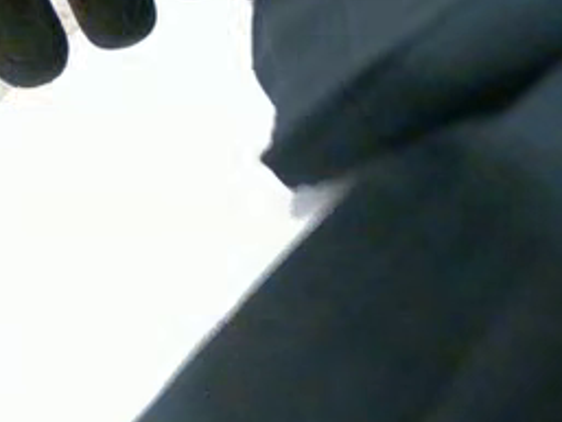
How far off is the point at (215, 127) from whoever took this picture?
32.5 cm.

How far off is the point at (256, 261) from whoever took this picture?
24.9 cm.

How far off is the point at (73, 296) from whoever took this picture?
29.7 cm.

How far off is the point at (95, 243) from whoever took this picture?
31.6 cm.

